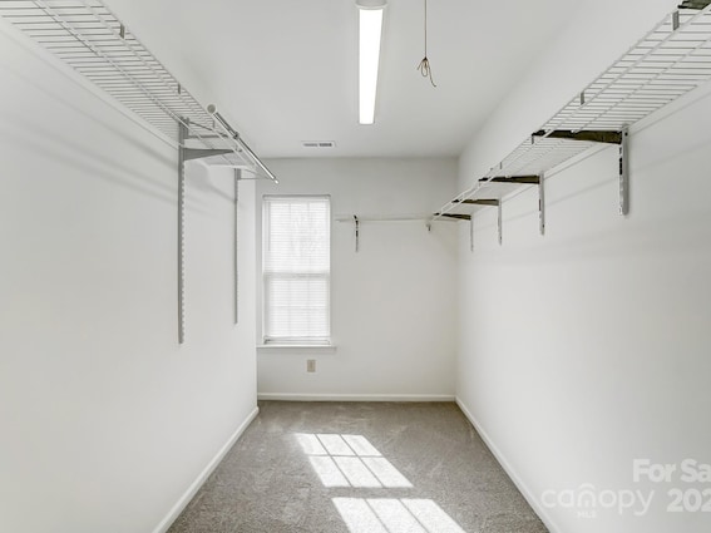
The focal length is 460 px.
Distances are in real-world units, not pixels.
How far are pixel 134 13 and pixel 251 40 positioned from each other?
0.58m

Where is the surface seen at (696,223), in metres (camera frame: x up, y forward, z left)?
(0.13, 1.41, -1.05)

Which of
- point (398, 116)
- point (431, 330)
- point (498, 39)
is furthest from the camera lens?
point (431, 330)

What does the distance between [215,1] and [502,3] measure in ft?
4.23

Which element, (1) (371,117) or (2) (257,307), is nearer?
(1) (371,117)

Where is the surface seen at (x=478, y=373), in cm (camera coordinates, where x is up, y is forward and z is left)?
(-93, 405, -108)

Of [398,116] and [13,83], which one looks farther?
[398,116]

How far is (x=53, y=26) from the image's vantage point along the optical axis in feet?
4.55

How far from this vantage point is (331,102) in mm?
3317

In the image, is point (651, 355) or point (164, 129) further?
point (164, 129)

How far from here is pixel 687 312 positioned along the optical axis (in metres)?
1.45

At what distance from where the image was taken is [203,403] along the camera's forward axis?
121 inches

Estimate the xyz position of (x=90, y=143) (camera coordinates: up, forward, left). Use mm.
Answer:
(476, 1811, 1025)

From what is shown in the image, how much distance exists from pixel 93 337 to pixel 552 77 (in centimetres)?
250

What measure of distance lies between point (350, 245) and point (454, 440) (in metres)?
2.24

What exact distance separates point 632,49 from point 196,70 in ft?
7.98

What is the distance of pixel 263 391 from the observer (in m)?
5.02

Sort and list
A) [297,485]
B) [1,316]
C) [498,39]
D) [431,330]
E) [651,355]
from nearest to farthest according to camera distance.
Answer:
[1,316], [651,355], [498,39], [297,485], [431,330]

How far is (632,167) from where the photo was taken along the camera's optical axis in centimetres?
176

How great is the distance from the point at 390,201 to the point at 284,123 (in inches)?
62.7

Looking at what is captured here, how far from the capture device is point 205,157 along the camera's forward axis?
2724 millimetres

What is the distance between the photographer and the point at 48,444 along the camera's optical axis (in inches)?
60.9

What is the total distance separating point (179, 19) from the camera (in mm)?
2251
